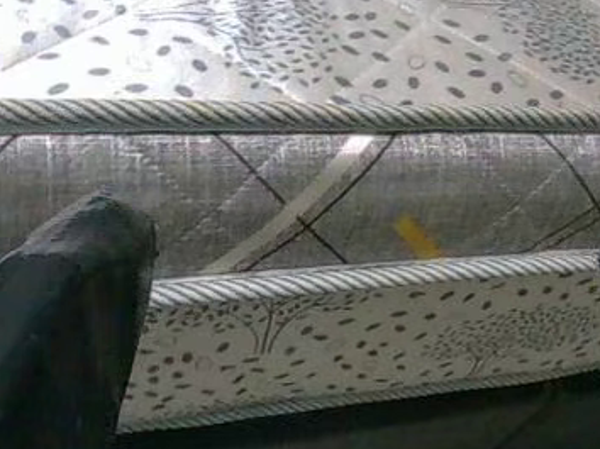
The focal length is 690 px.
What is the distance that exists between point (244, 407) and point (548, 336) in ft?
0.59

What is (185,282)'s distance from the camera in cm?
28.5

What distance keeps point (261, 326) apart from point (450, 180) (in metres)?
0.11

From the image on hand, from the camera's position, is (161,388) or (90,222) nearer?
(90,222)

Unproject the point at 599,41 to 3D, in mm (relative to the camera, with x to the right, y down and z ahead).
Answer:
(163, -100, 365)

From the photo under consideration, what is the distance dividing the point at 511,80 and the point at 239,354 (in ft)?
0.61

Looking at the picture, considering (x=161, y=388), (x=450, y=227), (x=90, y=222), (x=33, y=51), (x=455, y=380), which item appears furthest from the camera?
(x=455, y=380)

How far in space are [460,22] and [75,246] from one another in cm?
30.7

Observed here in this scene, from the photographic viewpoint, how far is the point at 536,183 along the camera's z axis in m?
0.31

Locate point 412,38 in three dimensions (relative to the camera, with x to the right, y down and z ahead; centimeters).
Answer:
(5.5, -9.1, 33.0)

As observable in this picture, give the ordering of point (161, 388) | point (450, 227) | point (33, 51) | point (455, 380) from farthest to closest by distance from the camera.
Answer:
1. point (455, 380)
2. point (161, 388)
3. point (450, 227)
4. point (33, 51)

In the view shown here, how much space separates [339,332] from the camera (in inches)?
13.44

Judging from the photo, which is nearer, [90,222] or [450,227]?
[90,222]

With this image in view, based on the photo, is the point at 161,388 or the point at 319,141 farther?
the point at 161,388

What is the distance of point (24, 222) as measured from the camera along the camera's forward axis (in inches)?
9.95

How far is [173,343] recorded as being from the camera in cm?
31.5

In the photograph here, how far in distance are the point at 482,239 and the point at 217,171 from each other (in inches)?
5.07

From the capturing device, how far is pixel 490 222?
311 mm

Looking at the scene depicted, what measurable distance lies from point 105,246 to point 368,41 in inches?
10.25

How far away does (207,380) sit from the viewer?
1.164 feet

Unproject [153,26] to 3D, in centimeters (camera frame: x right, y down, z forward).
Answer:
(-6.3, -8.6, 29.6)

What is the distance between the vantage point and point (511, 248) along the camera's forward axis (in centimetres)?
32.3

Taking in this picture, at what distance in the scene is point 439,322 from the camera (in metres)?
0.35
